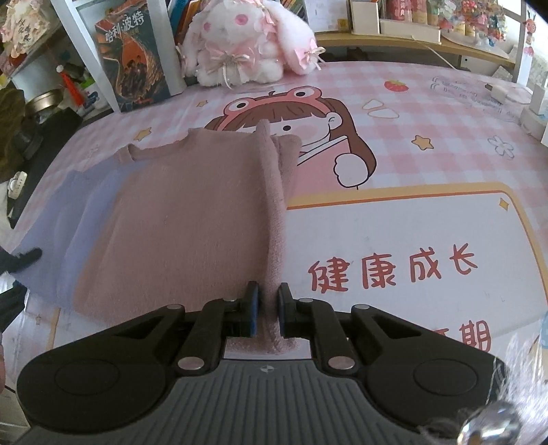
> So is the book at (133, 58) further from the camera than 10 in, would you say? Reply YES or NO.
YES
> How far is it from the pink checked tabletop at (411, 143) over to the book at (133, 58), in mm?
roughly 487 mm
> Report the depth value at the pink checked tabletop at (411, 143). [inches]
9.1 in or so.
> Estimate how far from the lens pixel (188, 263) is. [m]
About 0.182 m from the camera.
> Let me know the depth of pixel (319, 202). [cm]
Depth: 21.5 cm.
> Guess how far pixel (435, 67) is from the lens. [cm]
32.6 cm or so.
